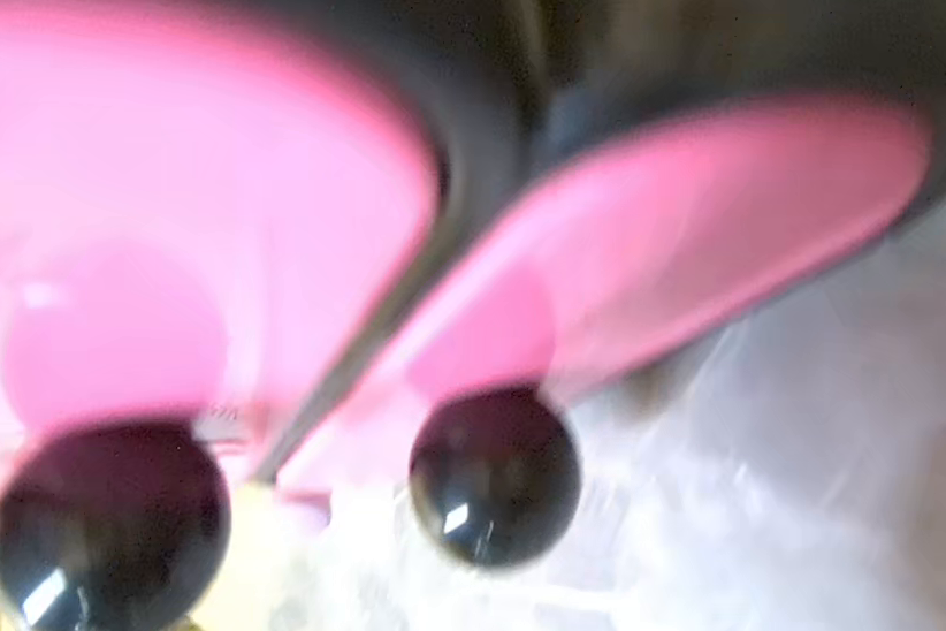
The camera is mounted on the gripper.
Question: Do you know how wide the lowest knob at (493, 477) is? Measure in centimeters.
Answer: Approximately 3.0 cm

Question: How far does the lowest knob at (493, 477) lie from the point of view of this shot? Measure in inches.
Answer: Approximately 5.1 in

